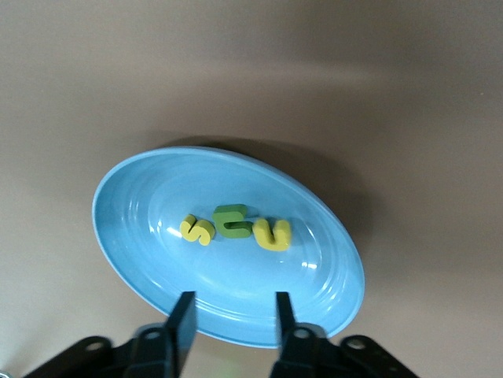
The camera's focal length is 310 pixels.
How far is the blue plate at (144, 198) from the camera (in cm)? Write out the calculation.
True span ~ 18.6 cm
Edge pixels: (102, 180), (356, 312)
Span in the image = sqrt((356 - 102)**2 + (312 - 180)**2) = 286 px
Distance from the camera = focal length * true span / span in the image = 310 * 18.6 / 286 = 20.2 cm
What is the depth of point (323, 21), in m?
0.13
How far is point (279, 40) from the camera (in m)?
0.14
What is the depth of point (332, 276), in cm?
20.7
